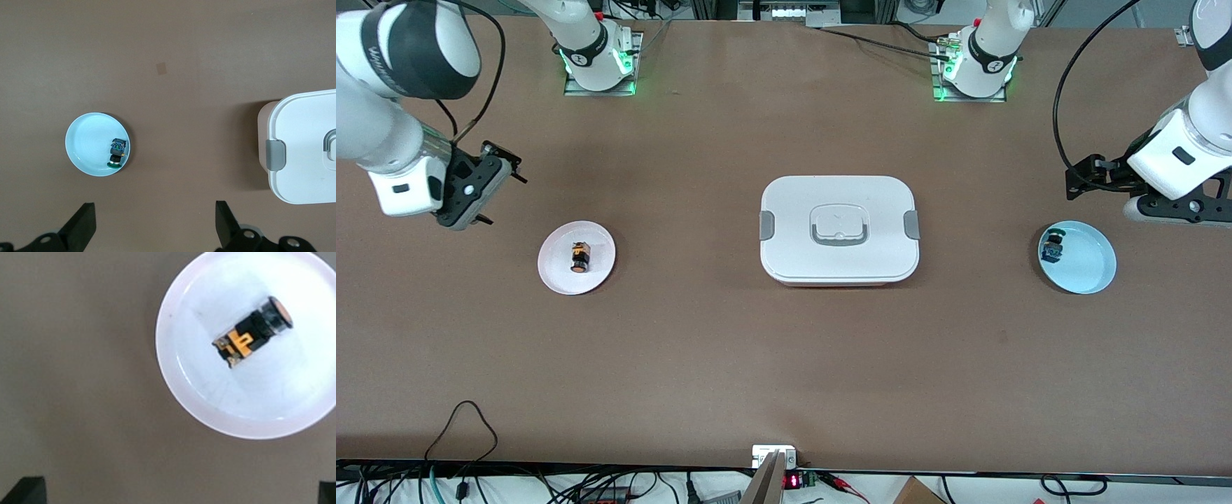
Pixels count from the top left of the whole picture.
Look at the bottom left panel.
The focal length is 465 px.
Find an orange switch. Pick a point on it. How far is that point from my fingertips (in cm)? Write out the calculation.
Where the fingertips would meet: at (186, 491), depth ≈ 16.4 cm
Orange switch: at (252, 335), depth ≈ 39.9 cm
Forward = object depth - fingertip depth = 39.9 - 16.4 = 23.5 cm
Right of the fingertips ≈ 4.2 cm
Down from the fingertips ≈ -5.0 cm
Straight-line distance = √(forward² + right² + down²) = √(23.5² + 4.2² + (-5.0)²) = 24.4 cm
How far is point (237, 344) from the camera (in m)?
0.40
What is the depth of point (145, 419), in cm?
46.1
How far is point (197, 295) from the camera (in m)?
0.43
